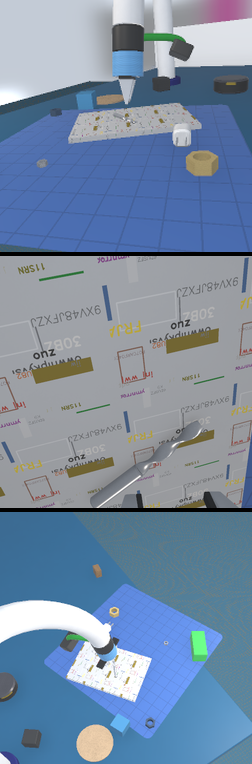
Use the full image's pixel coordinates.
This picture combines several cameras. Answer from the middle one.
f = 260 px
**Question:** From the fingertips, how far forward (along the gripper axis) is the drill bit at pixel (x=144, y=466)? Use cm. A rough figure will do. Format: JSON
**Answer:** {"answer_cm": 3}

